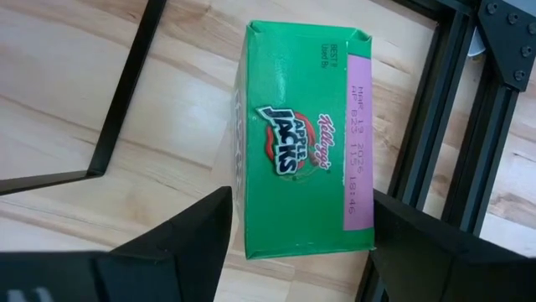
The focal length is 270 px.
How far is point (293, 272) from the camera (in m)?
0.206
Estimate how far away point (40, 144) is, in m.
0.178
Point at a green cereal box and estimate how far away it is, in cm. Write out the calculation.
Location: (302, 104)
Edges: (301, 25), (304, 254)
Size in pixels = √((304 - 301)² + (254 - 25)²) = 229 px
True size ≈ 6.8 cm
Depth = focal length · true size / size in pixels = 270 · 6.8 / 229 = 8.0 cm
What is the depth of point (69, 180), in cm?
17.2
